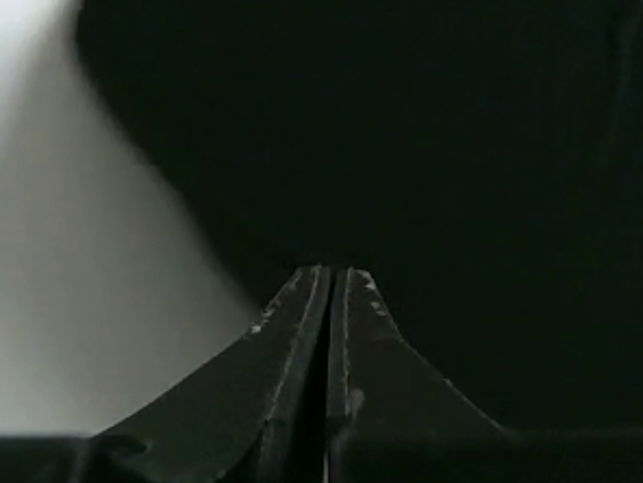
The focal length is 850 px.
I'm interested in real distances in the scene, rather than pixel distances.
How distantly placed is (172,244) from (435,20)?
20.1cm

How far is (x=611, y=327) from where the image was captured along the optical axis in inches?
19.03

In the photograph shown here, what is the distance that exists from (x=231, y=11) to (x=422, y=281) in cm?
15.4

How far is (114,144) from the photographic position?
1.105ft

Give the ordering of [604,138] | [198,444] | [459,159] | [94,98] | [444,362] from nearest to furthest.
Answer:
[198,444] < [94,98] < [444,362] < [459,159] < [604,138]

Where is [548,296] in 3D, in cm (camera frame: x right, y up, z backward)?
(12.3, -3.0, -45.7)

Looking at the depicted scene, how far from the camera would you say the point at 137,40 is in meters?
0.35

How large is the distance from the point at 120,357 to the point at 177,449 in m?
0.26

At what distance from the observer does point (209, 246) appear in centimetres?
35.2

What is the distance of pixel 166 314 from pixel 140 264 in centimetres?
2.2

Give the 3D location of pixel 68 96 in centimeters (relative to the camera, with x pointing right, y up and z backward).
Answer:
(-9.8, 5.6, -33.0)

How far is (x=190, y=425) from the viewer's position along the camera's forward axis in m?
0.08

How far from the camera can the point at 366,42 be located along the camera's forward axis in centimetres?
41.8

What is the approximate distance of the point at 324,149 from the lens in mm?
388

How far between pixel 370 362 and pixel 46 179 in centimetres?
24.8

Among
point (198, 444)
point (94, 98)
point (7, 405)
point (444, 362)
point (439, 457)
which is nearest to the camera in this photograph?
point (439, 457)

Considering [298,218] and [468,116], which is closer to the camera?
[298,218]

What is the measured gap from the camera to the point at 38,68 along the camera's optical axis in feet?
1.07

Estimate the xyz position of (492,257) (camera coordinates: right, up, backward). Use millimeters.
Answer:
(89, -8, -438)

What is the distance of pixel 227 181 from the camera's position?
1.179 ft

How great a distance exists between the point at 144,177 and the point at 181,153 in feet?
0.06

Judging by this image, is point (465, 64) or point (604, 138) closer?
point (465, 64)

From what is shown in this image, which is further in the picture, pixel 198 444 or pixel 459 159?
pixel 459 159
